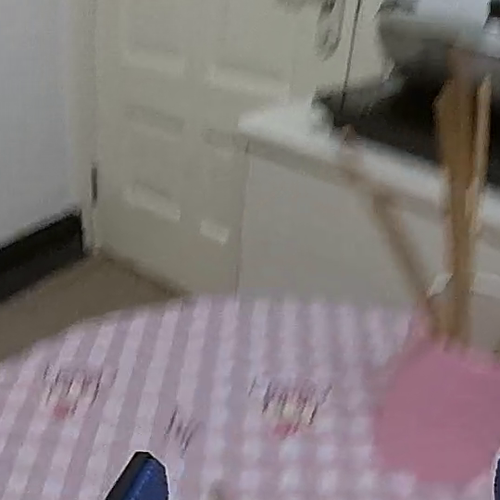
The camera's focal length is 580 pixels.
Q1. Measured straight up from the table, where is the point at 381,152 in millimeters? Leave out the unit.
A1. 68

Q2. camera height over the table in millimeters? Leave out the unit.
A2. 282

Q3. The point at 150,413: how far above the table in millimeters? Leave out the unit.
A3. 0

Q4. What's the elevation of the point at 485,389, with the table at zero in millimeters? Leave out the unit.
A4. 88

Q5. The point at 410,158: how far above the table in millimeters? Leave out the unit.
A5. 70

